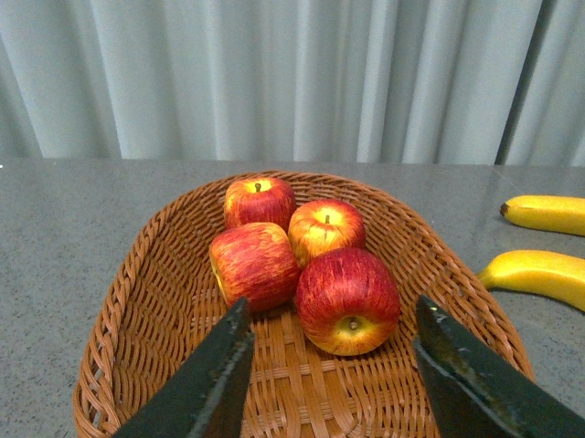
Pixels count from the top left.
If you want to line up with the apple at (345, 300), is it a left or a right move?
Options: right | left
right
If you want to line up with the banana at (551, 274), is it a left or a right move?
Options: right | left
right
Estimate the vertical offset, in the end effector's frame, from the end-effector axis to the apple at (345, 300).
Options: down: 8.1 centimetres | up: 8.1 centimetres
down: 8.1 centimetres
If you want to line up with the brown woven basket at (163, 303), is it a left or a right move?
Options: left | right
left
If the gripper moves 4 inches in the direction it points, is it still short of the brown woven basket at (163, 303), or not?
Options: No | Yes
Yes
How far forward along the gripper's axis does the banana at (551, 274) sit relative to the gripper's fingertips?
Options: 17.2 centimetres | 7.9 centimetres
17.2 centimetres
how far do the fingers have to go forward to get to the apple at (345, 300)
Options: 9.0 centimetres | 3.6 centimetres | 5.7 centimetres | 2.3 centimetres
9.0 centimetres
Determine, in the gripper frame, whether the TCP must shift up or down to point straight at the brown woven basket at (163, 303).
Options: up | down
down
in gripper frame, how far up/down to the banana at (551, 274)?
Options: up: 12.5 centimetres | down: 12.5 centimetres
down: 12.5 centimetres
